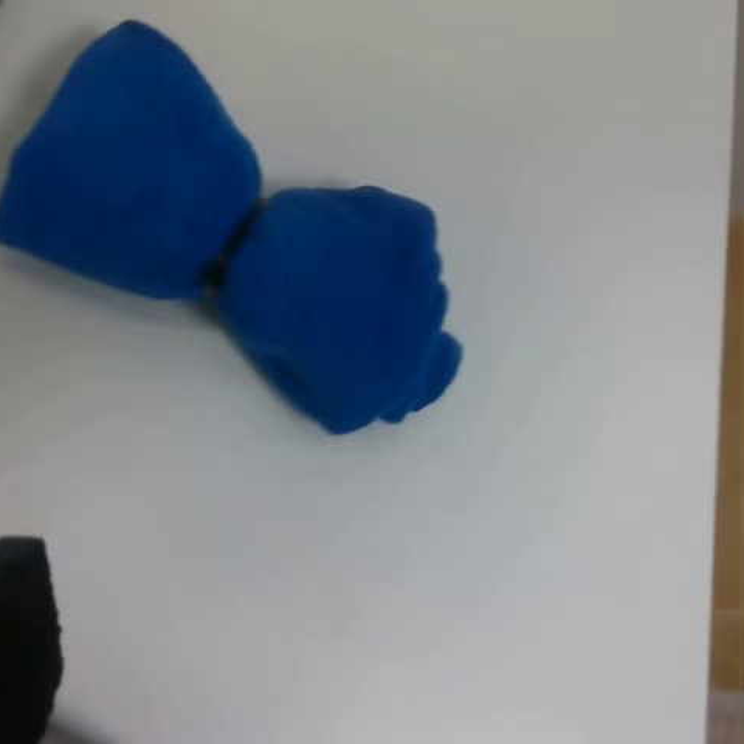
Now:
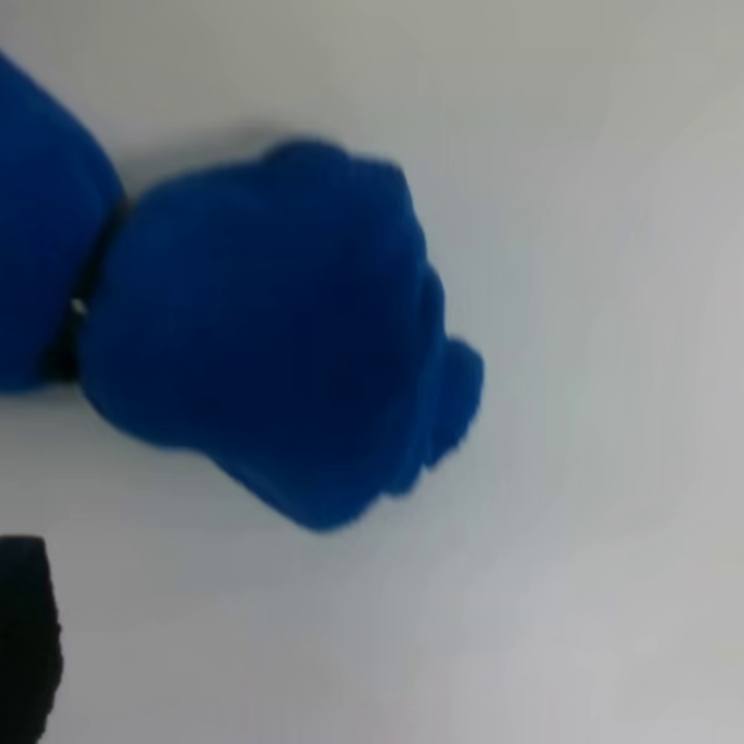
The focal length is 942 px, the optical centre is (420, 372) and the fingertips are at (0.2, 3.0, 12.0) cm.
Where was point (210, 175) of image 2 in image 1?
[321, 193]
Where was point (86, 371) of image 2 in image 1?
[228, 288]
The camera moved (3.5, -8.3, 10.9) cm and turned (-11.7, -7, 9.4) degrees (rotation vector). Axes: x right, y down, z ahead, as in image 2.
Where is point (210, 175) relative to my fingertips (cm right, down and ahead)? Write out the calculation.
Same point in image 1: (321, 193)
Lens distortion: small
Corrected for the turn = (321, 193) rotated by (11.7, 7, -9.4) degrees = (388, -4)
Parallax in y = -4 - 175 = -179 px
Pixels from centre = -4 - 372 = -376 px
Depth = (focal length * move down - pixels from centre * move ahead) / parallax = (942 * (-8.3) - (-376) * 10.9) / (-179) = (-7818.6 - (-4098.4)) / (-179) = -3720.2 / (-179) = 20.8 cm
Right of the camera = (x - centre x) * depth / focal length = (210 - 420) * 20.8 / 942 = -4.6 cm
Down from the camera = (y - centre y) * depth / focal length = (175 - 372) * 20.8 / 942 = -4.3 cm
From the fingertips = (right, down, depth) - fingertips = (-4.6, -4.3, 20.8) - (0.2, 3.0, 12.0) = (-4.8, -7.3, 8.8) cm
If I closed now, would that point be between the fingertips? no
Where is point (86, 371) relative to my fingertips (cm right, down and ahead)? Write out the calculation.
Same point in image 1: (228, 288)
Lens distortion: small
Corrected for the turn = (228, 288) rotated by (11.7, 7, -9.4) degrees = (313, 116)
Parallax in y = 116 - 371 = -255 px
Pixels from centre = 116 - 372 = -256 px
Depth = (focal length * move down - pixels from centre * move ahead) / parallax = (942 * (-8.3) - (-256) * 10.9) / (-255) = (-7818.6 - (-2790.4)) / (-255) = -5028.2 / (-255) = 19.7 cm
Right of the camera = (x - centre x) * depth / focal length = (86 - 420) * 19.7 / 942 = -7.0 cm
Down from the camera = (y - centre y) * depth / focal length = (371 - 372) * 19.7 / 942 = 0.0 cm
From the fingertips = (right, down, depth) - fingertips = (-7.0, 0.0, 19.7) - (0.2, 3.0, 12.0) = (-7.2, -3.0, 7.7) cm
If I closed now, would that point be between the fingertips? no
